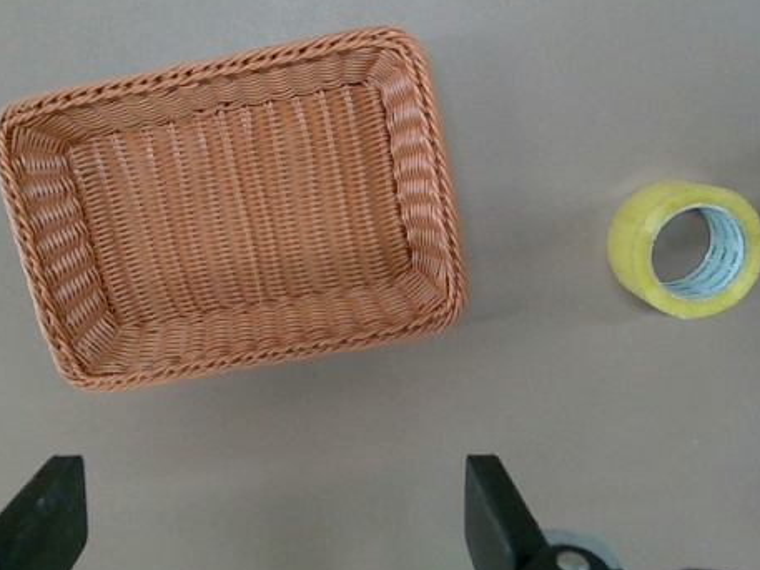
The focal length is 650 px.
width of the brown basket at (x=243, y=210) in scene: 24.0 centimetres
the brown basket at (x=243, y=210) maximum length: 33.7 centimetres
